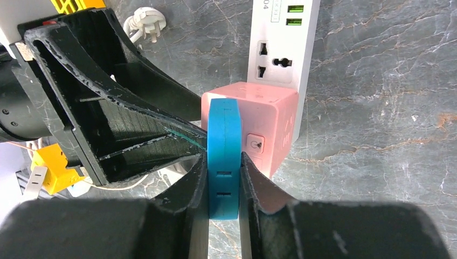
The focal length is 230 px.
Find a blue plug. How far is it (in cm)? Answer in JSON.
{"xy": [223, 151], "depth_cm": 11.3}
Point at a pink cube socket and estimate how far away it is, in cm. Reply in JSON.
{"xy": [264, 124], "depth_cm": 15.3}
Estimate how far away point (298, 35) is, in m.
0.18
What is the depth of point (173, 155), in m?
0.17
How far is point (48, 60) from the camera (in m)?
0.12
